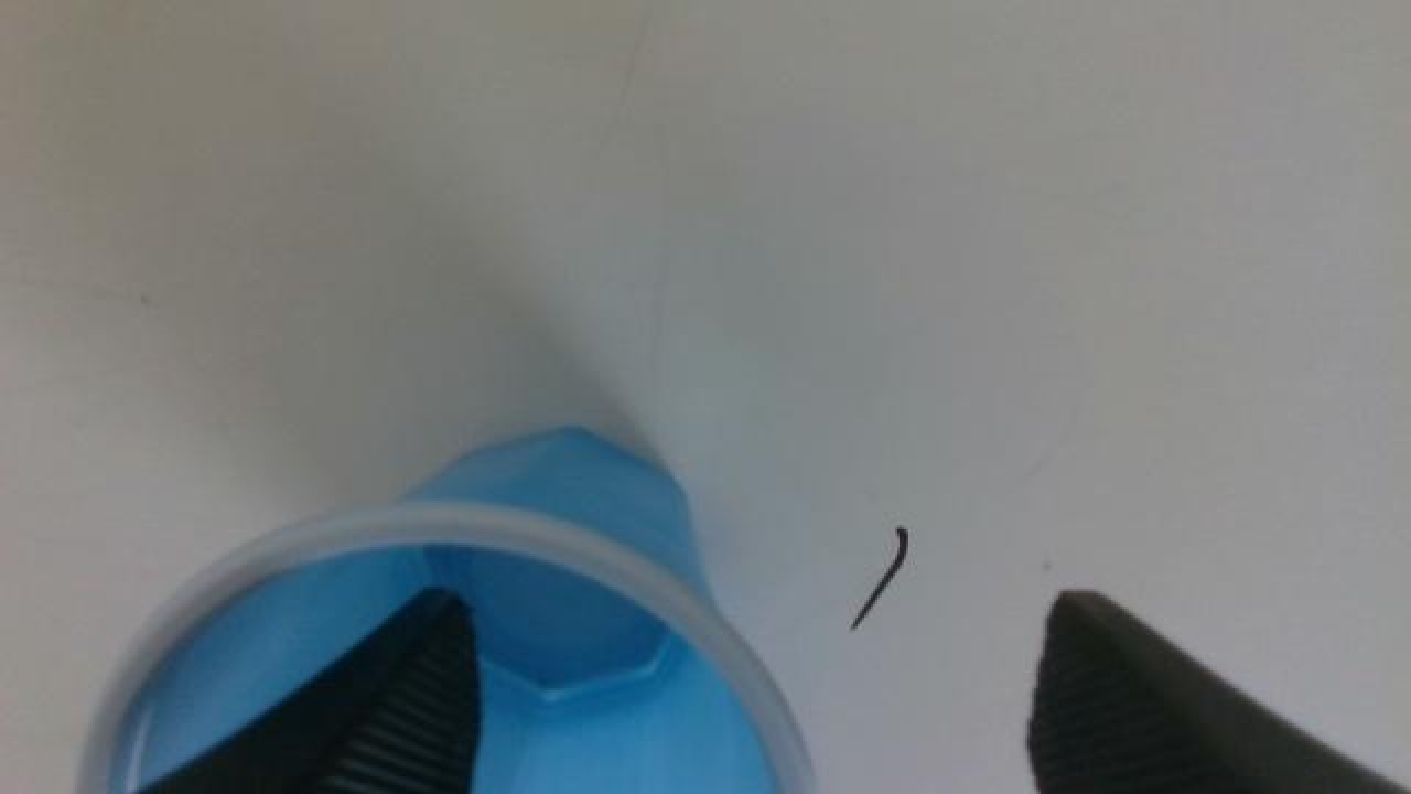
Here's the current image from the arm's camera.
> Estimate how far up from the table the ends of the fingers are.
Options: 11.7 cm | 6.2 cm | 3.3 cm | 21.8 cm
6.2 cm
